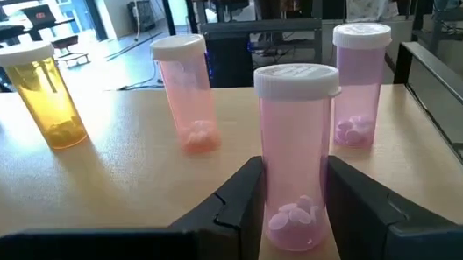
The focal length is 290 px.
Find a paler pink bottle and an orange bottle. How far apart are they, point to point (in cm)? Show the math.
Paler pink bottle: pixel (185, 93), depth ≈ 14.7 cm
Orange bottle: pixel (44, 94), depth ≈ 16.3 cm
Difference across the image ≈ 8.7 cm
Depth difference = 16.3 - 14.7 = 1.6 cm
Total distance = √(difference across the image² + depth difference²) = √(8.7² + 1.6²) = 8.8 cm
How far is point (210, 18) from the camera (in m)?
3.206
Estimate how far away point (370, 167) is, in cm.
14.2
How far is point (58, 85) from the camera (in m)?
0.169
